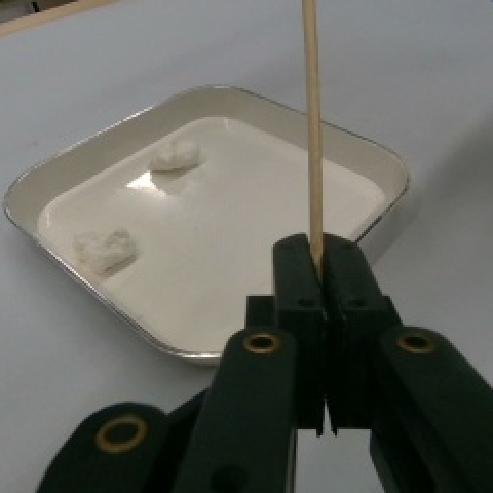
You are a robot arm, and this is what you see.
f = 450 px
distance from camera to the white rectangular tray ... 22 centimeters
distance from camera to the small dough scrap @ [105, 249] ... 19 centimeters
